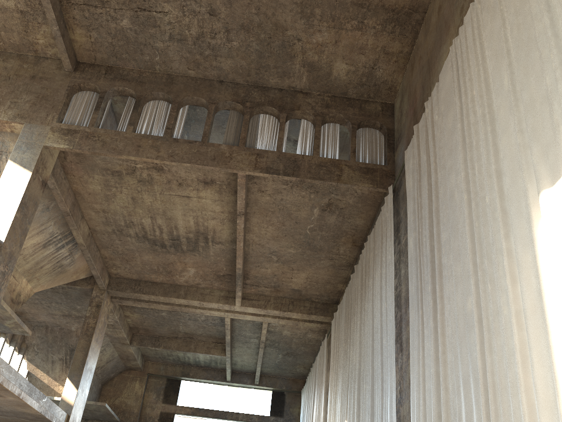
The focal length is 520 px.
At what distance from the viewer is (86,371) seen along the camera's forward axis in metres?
16.3

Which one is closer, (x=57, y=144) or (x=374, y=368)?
(x=374, y=368)

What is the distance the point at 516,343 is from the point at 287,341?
17.2 metres

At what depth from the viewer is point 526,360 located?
475 cm

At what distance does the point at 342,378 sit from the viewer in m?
14.0

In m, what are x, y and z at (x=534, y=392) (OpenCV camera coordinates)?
(2.24, 1.59, 4.39)

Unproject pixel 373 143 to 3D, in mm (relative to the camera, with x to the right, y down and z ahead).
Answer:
(2289, -1659, 13201)

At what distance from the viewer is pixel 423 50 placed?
1134cm

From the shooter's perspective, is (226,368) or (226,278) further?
(226,368)

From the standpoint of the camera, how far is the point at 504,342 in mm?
5161

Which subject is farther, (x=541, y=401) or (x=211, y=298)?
(x=211, y=298)

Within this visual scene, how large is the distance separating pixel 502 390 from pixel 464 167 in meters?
3.21

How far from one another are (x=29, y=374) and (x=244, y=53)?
17202 mm

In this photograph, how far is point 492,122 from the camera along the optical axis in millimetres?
6570

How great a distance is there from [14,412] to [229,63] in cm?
1043

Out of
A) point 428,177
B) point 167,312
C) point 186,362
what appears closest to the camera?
point 428,177

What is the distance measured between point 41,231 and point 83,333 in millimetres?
4079

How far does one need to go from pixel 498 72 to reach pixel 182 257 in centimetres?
1185

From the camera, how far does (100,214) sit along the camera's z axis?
1494cm

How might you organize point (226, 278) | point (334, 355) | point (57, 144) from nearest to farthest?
point (57, 144) < point (334, 355) < point (226, 278)

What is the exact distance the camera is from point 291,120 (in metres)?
17.2

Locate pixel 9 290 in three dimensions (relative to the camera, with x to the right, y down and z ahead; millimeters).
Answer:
(-7681, 2233, 14360)

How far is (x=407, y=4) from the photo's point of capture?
1148 centimetres
